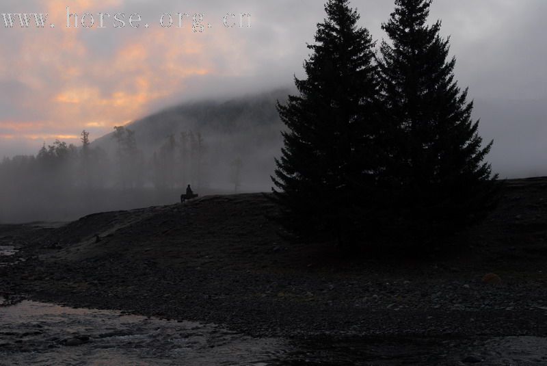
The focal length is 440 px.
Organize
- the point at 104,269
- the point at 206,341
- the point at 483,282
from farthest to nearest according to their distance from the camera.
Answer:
the point at 104,269, the point at 483,282, the point at 206,341

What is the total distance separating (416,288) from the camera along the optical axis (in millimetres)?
18328

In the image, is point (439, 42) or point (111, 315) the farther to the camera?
point (439, 42)

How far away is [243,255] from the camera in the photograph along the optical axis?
92.6 ft

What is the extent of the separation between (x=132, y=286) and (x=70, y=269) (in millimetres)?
8487

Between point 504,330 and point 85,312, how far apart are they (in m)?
14.7

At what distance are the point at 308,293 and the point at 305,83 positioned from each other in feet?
39.2

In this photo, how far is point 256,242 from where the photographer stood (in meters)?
30.5

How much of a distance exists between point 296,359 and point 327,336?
2.47 meters

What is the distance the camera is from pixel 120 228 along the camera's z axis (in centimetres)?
3934

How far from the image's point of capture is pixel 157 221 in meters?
38.6

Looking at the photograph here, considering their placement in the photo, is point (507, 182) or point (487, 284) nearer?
point (487, 284)

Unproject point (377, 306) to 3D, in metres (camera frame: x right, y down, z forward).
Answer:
(3.90, 4.63, 16.34)

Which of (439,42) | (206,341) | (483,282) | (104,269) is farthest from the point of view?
(104,269)

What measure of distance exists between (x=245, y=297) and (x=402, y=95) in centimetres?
1346

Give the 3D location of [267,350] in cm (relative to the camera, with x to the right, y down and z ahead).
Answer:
(-17, 444, 1158)

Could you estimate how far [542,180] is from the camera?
99.0 ft

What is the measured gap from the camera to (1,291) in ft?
70.3

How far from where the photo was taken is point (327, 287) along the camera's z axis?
64.1 ft

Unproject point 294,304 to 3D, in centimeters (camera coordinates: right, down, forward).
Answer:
(82, 478, 1717)

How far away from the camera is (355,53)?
2412 cm

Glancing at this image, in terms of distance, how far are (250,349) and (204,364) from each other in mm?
1647

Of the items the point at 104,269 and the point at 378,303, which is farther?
the point at 104,269
